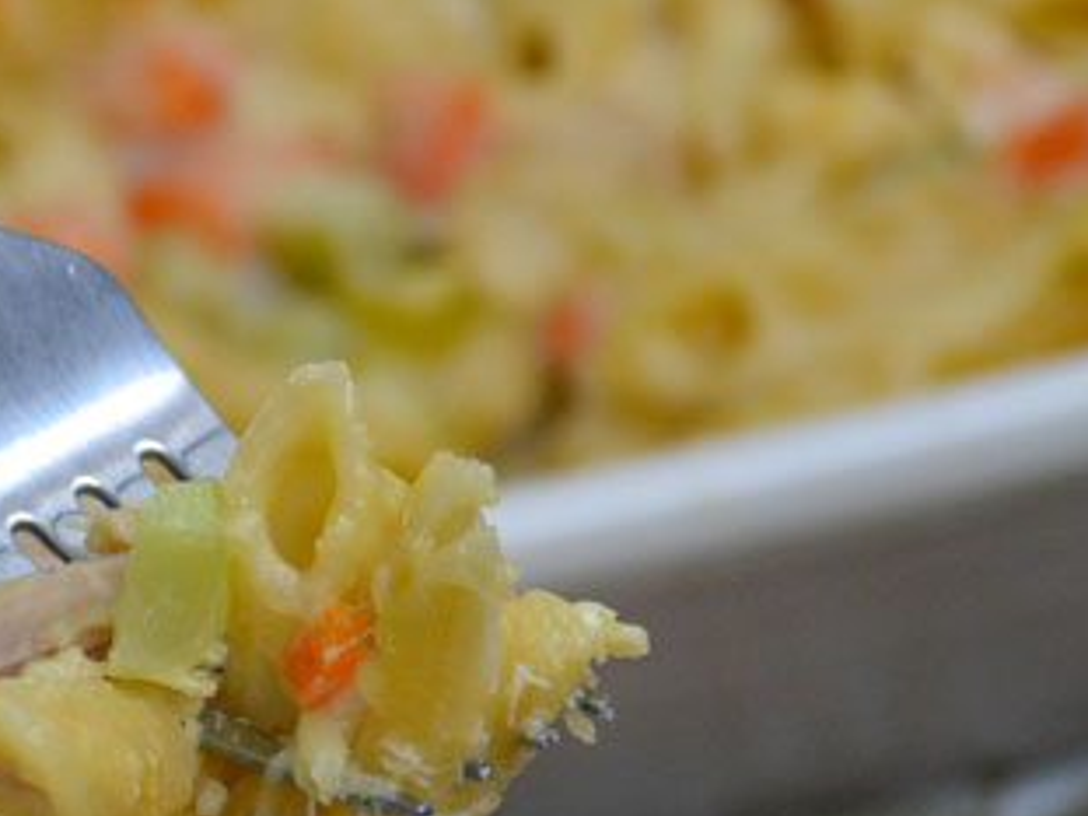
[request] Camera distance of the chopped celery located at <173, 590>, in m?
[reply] ~0.346 m
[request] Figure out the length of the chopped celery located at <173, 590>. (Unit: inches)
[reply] ~0.5 in
